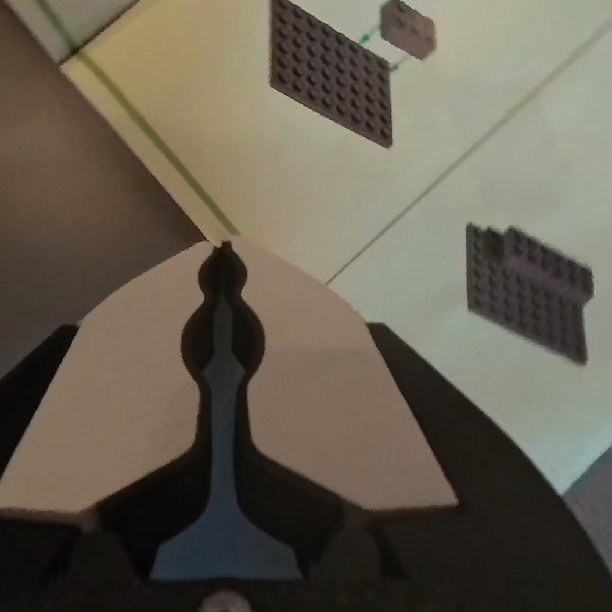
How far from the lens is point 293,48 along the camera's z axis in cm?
14.6

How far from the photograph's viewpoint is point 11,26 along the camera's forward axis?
128mm

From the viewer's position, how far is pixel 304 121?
14.8 centimetres

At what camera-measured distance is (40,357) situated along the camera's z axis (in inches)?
3.20

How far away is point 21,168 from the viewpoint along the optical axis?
13.0 centimetres

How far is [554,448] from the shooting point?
175 millimetres

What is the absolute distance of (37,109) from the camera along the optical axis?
131mm

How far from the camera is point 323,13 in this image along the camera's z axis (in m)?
0.148

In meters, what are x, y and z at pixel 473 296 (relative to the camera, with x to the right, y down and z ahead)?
(0.050, -0.004, 0.165)

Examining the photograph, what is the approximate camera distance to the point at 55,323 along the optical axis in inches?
5.30
